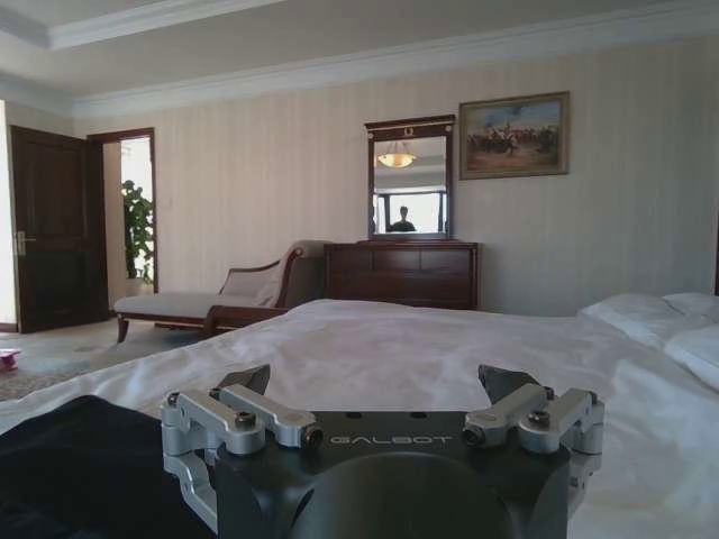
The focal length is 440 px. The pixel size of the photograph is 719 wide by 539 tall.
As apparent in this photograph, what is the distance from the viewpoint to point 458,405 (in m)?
0.667

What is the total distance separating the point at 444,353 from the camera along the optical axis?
3.103 ft

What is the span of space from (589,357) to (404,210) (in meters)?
2.873

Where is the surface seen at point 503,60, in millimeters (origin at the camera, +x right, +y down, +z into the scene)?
(1153, -1645, 3368)

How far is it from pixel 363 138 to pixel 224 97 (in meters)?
1.511

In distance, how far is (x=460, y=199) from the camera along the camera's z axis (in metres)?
3.543

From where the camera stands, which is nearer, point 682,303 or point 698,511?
point 698,511

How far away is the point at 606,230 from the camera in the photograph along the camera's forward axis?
10.507 ft

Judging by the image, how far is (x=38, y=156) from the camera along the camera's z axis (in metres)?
4.338

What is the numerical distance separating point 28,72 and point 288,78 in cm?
243.0

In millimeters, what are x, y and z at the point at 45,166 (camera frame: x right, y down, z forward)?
(-3114, -1074, 4393)

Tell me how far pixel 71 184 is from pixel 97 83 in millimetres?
1086

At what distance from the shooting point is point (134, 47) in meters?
3.566

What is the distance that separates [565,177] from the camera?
3.274 m

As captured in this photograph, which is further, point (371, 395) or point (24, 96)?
point (24, 96)

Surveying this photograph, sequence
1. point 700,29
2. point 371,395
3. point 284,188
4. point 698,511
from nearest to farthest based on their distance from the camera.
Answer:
1. point 698,511
2. point 371,395
3. point 700,29
4. point 284,188

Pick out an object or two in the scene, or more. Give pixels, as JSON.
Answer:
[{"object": "clothes", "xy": [80, 465]}]

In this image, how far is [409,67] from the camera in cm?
361.0
